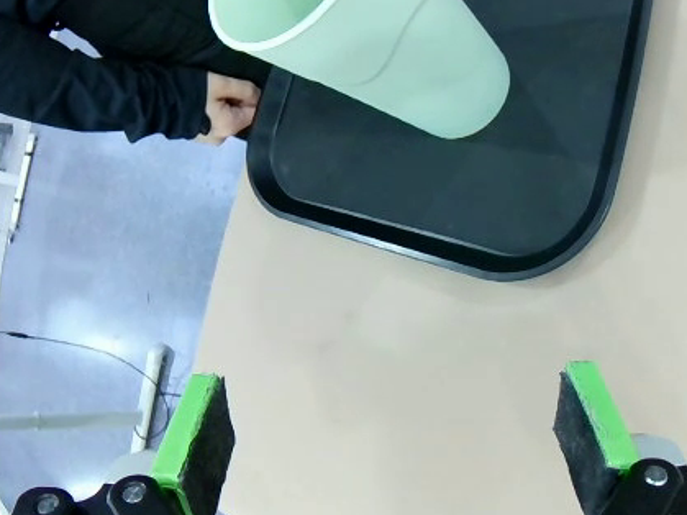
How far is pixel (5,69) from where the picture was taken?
I'd say 44.7cm.
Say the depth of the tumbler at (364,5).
Maybe 20.8cm.
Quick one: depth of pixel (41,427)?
It's roughly 151.0cm from the lens.
